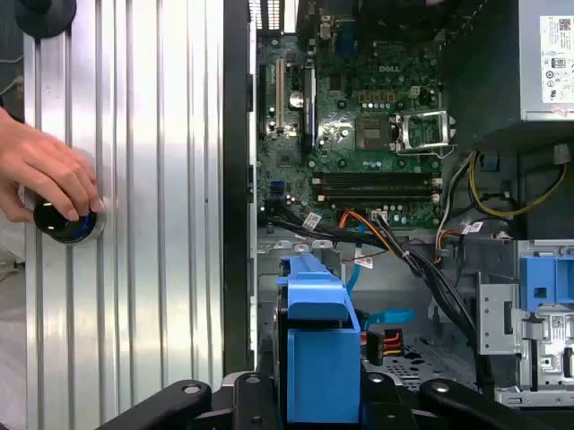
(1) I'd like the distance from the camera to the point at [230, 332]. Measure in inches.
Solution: Roughly 11 inches from the viewpoint.
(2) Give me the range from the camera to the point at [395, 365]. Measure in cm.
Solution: The point at [395, 365] sits about 39 centimetres away.
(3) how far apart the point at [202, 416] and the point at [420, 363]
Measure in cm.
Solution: ~36 centimetres
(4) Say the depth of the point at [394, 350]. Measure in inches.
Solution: I'd say 12 inches.
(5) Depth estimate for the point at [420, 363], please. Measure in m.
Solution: Its depth is about 0.39 metres.
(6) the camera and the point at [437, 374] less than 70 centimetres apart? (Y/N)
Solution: Y
